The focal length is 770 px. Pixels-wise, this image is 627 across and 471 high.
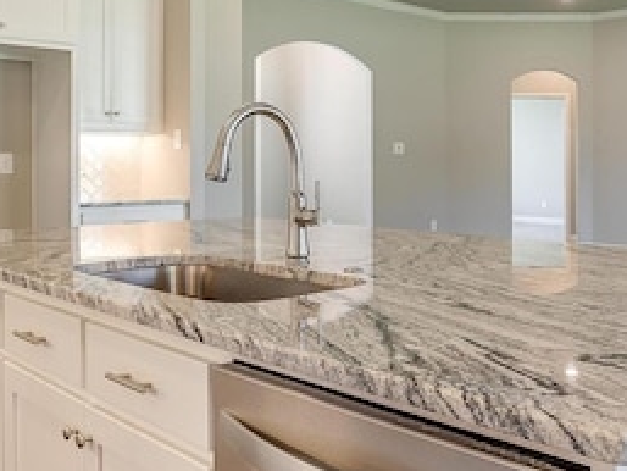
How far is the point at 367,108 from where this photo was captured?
806 centimetres

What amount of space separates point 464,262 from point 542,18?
744 cm

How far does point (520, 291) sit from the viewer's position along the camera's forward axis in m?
1.43

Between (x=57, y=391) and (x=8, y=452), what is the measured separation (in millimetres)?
343

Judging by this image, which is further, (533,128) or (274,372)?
(533,128)

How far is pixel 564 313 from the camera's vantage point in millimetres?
1215

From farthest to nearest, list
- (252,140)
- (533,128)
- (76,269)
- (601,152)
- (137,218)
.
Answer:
(533,128) > (601,152) > (252,140) > (137,218) > (76,269)

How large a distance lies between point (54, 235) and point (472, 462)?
1.99 meters

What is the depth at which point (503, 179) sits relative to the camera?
8715 millimetres

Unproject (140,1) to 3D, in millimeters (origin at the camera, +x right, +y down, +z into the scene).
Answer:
(-1098, -1497, 4899)

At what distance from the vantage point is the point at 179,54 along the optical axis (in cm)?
494

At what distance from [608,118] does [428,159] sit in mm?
2085

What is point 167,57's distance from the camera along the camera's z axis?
503cm

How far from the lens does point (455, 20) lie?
28.1 feet

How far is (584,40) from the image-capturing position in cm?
855

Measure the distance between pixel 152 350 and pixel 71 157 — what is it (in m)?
3.39

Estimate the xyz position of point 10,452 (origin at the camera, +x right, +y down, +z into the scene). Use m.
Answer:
(-0.70, 0.50, 1.84)

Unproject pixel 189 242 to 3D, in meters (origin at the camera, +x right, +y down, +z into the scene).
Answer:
(-0.36, 0.02, 2.29)

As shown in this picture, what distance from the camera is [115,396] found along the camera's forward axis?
143 centimetres

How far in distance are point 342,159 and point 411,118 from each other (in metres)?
0.88

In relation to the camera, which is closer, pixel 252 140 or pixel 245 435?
pixel 245 435

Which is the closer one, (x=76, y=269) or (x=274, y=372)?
(x=274, y=372)

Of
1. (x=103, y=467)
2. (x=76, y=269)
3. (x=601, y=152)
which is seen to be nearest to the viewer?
(x=103, y=467)
